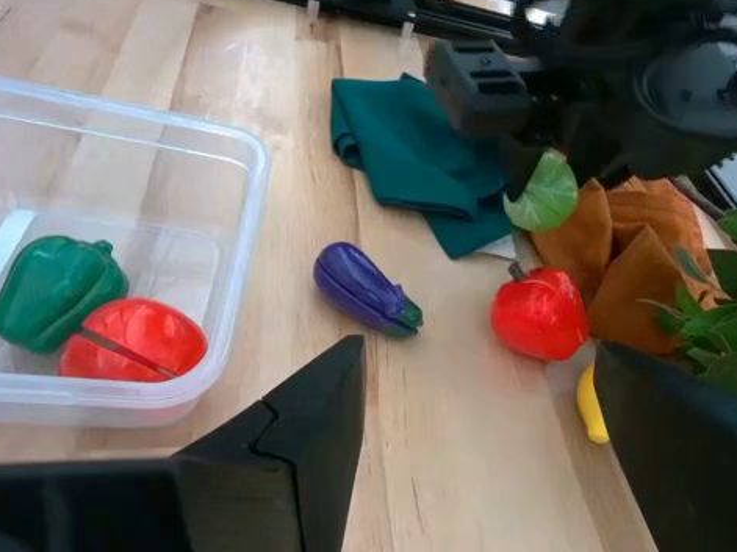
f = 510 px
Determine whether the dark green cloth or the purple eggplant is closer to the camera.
The purple eggplant.
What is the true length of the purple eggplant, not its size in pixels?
About 7.2 cm.
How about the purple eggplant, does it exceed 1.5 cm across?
Yes.
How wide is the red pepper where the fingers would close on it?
About 6.0 cm.
